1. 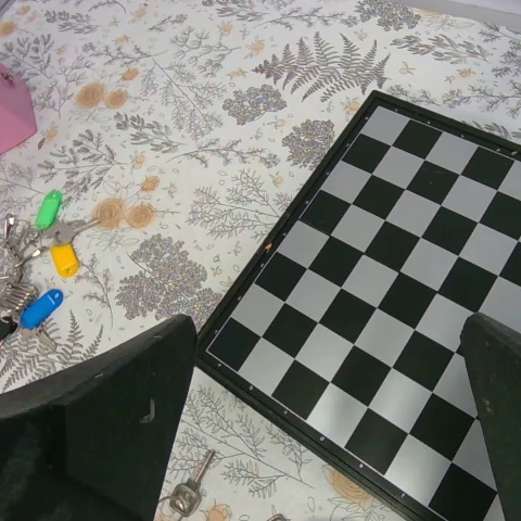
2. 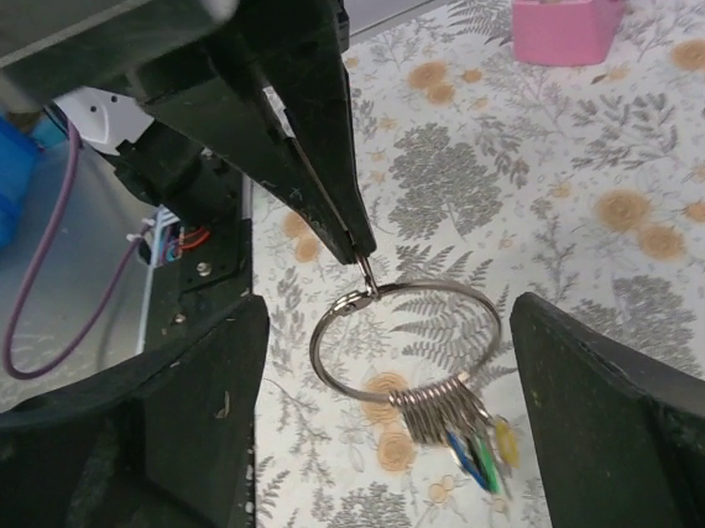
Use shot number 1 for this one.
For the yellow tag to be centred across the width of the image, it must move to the right.
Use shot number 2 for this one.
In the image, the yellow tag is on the right.
